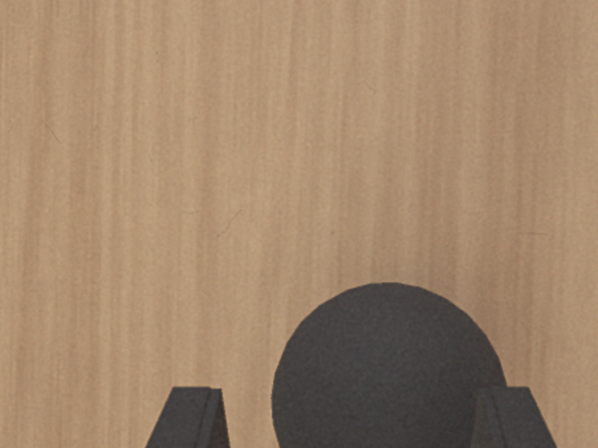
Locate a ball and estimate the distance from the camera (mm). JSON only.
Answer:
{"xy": [383, 404], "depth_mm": 91}

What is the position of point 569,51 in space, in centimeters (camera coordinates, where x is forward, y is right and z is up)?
(11.8, 5.4, 3.5)

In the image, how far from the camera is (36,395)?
0.539 ft

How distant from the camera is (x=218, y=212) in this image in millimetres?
145

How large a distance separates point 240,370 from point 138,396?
29 mm

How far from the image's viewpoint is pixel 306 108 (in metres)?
0.137

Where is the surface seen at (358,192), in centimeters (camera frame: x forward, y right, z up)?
(13.4, 1.3, 0.7)

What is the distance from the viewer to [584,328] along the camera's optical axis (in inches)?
4.71

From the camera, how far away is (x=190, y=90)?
0.146m

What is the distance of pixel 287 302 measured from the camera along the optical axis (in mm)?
140

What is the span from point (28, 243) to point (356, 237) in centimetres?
8.8

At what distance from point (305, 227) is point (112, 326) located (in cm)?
5.7

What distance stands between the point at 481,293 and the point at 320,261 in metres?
0.036

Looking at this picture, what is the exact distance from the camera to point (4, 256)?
16.6 centimetres

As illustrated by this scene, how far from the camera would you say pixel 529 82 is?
0.121 meters
